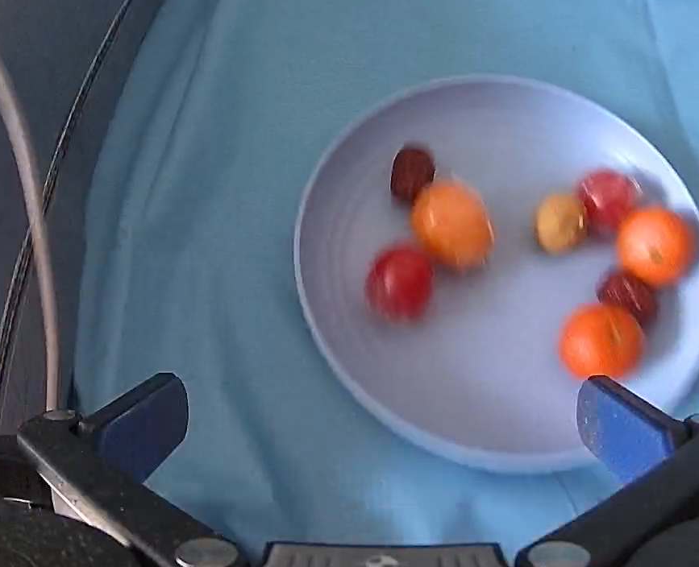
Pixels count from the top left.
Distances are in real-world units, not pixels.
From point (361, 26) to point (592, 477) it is 28.5 cm.
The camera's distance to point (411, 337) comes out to 26.1 cm.
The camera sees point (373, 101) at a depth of 32.3 cm.
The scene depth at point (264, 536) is 22.6 cm.
